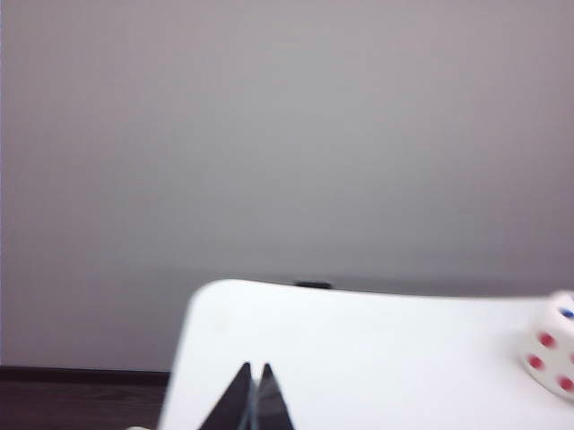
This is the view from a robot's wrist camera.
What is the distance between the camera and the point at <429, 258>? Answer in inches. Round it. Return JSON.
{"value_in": 37}
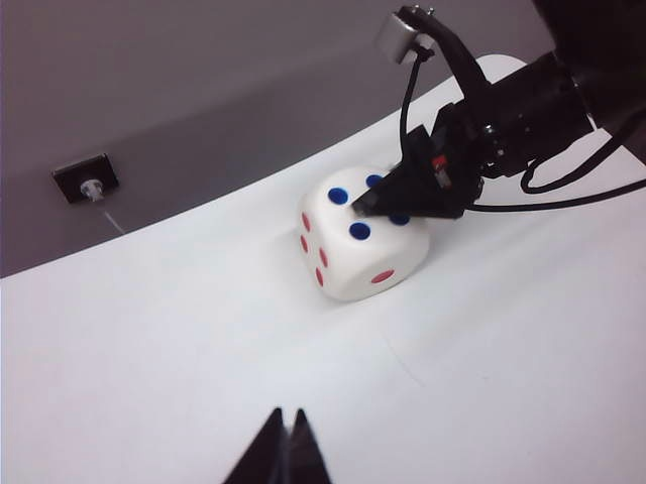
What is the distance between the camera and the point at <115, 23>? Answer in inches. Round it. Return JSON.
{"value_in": 24}
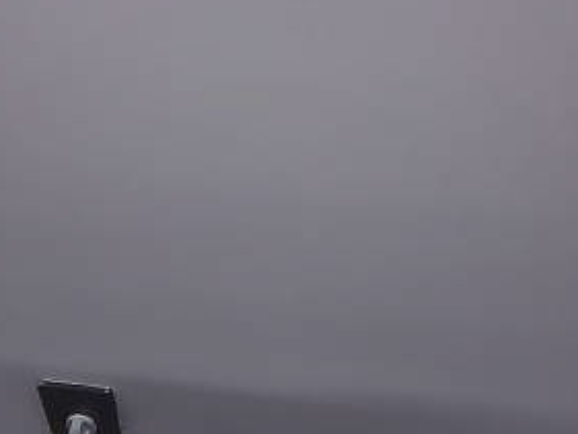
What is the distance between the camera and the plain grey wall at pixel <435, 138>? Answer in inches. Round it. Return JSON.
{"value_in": 30}
